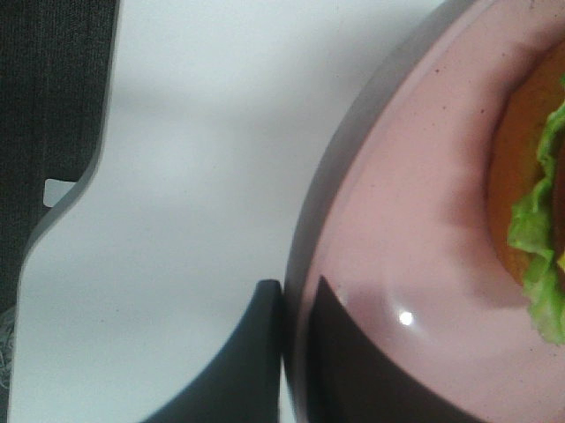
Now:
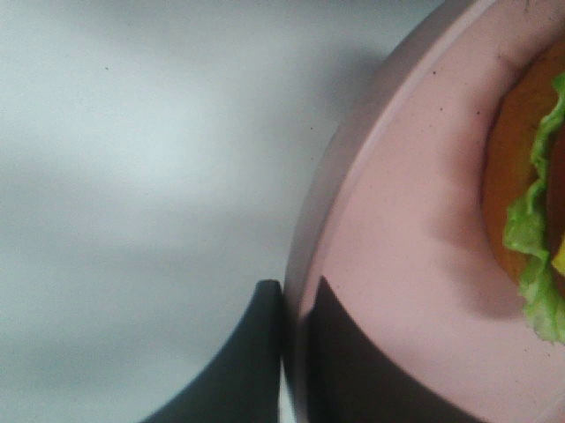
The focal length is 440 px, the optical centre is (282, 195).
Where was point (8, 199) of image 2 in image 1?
[379, 42]
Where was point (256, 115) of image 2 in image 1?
out of view
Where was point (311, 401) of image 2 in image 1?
on the gripper
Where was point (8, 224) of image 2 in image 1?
[377, 64]
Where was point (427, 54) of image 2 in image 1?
moved
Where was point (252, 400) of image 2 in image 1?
on the gripper
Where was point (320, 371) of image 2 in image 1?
on the gripper
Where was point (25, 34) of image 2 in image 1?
out of view
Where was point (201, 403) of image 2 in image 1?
on the gripper
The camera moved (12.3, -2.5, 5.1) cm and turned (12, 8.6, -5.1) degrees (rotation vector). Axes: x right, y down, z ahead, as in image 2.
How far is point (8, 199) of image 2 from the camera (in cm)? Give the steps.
Match in image 1: (379, 42)
Lens distortion: small
Corrected for the turn = (379, 42) rotated by (-12, -8.6, 5.1) degrees = (317, 147)
Disparity in x = 317 − 8 = 309 px
Pixels from centre = 317 − 282 = 35 px
Depth = (focal length × move right − pixels from centre × move ahead) / disparity = (440 × 12.3 − 35 × 5.1) / 309 = (5412 − 178.5) / 309 = 5233.5 / 309 = 16.9 cm
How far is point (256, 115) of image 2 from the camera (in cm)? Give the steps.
Match in image 1: out of view, so can't triangulate
Depth by eye ≈ 21.4 cm
